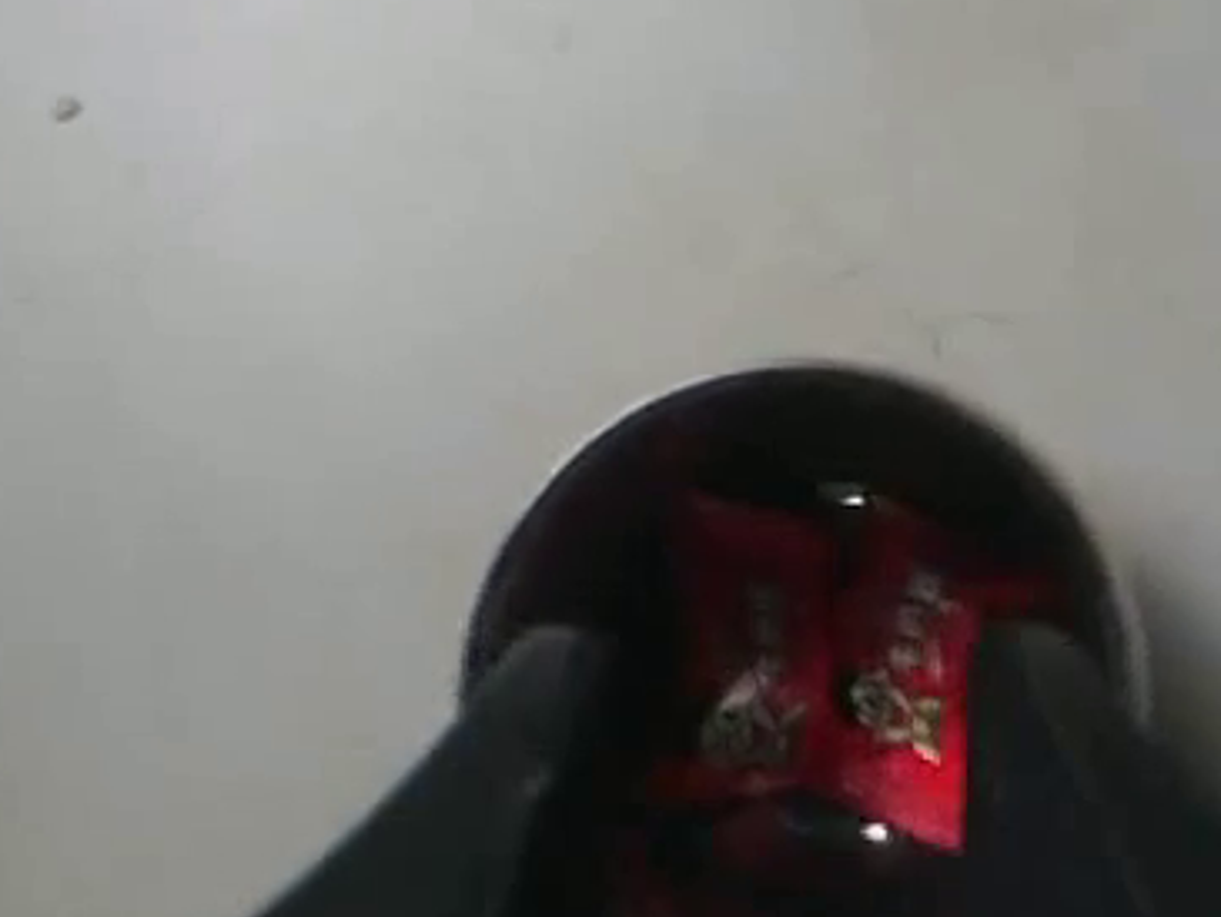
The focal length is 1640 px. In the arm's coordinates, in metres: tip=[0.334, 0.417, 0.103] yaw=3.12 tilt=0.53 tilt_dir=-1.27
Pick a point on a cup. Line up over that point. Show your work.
Cup: at (1055, 530)
Where the gripper would land: (905, 663)
Gap right in the image ≈ 0.019 m
Gap up in the image ≈ 0.016 m
Image right, in the arm's axes = (cos(yaw), sin(yaw)) = (cos(3.12), sin(3.12)) = (-1.000, 0.022)
Image up, in the arm's axes = (-sin(yaw), cos(yaw)) = (-0.022, -1.000)
Move = gap right × image right + gap up × image up = 0.019 × (-1.000, 0.022) + 0.016 × (-0.022, -1.000) = (-0.019, -0.016) m
New position = tip + move = (0.334, 0.417) + (-0.019, -0.016) = (0.315, 0.401) m
Distance to move = √((-0.019)² + (-0.016)²) = 0.025 m
Lined up before the move (within 0.02 m)? 0.025 ≥ 0.02, so no
